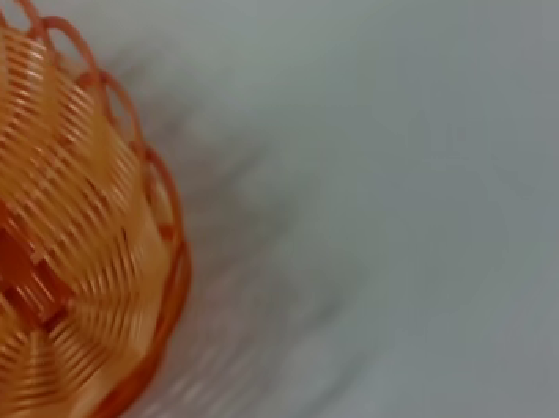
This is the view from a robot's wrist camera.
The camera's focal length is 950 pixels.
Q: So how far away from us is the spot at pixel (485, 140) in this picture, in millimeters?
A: approximately 295 mm
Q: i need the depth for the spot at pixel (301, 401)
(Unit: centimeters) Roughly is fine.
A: approximately 27 cm
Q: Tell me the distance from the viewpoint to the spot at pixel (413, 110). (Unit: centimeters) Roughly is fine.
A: approximately 31 cm
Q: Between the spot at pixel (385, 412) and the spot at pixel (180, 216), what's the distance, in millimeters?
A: approximately 92 mm
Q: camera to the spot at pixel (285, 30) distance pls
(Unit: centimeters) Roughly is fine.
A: approximately 34 cm
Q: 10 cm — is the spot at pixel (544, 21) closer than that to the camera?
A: no
